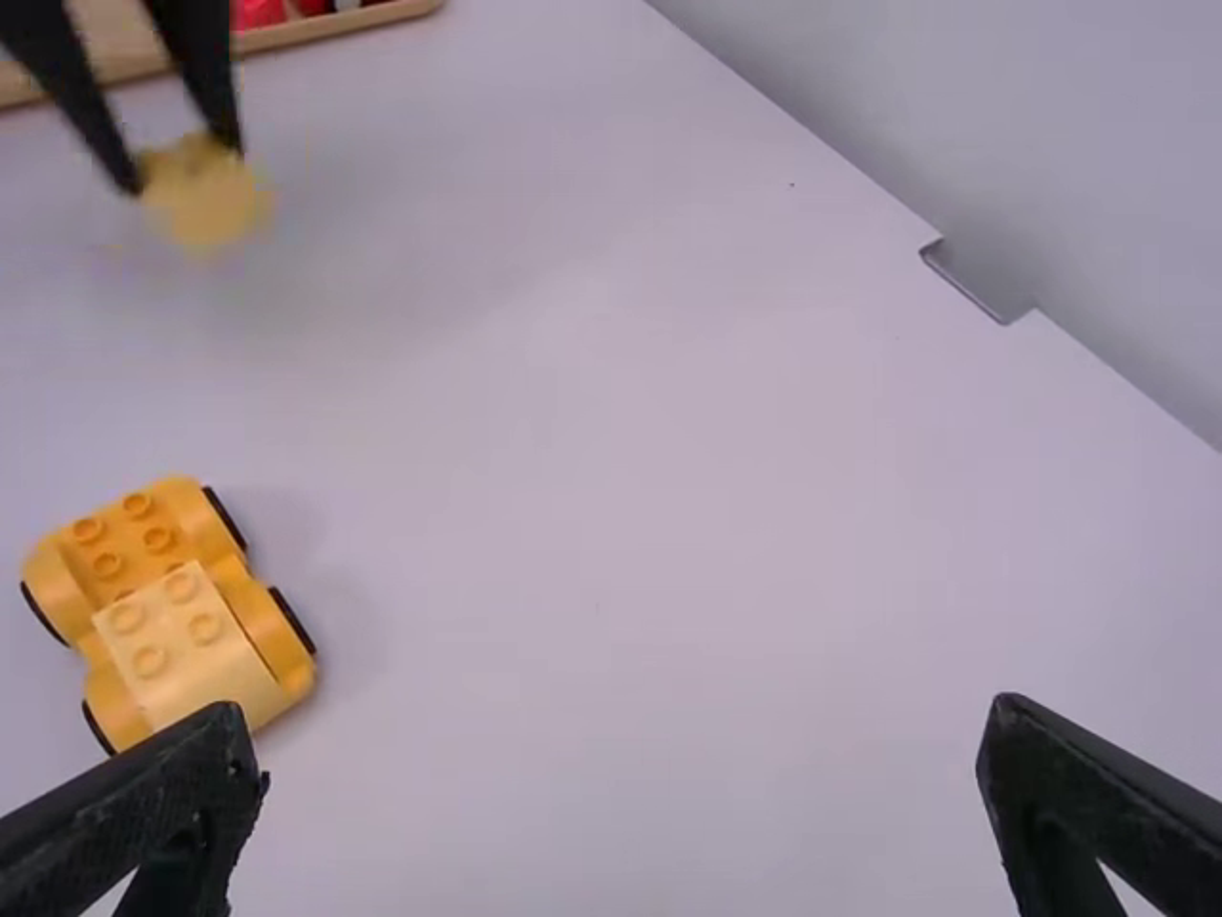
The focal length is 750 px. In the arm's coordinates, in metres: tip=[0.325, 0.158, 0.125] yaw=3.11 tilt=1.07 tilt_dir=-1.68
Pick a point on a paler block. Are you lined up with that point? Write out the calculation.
Paler block: pixel (189, 660)
Where the gripper would land, going straight down: (544, 884)
Error right in the image ≈ -0.105 m
Error up in the image ≈ 0.050 m
Image right, in the arm's axes = (cos(yaw), sin(yaw)) = (cos(3.11), sin(3.11)) = (-1.000, 0.032)
Image up, in the arm's axes = (-sin(yaw), cos(yaw)) = (-0.032, -1.000)
Move = error right · image right + error up · image up = -0.105 · (-1.000, 0.032) + 0.050 · (-0.032, -1.000) = (0.103, -0.053) m
Goal = tip + move = (0.325, 0.158) + (0.103, -0.053) = (0.428, 0.105) m
Length of the move = √(0.103² + (-0.053)²) = 0.116 m
Lined up (within 0.02 m)? 0.116 ≥ 0.02, so no
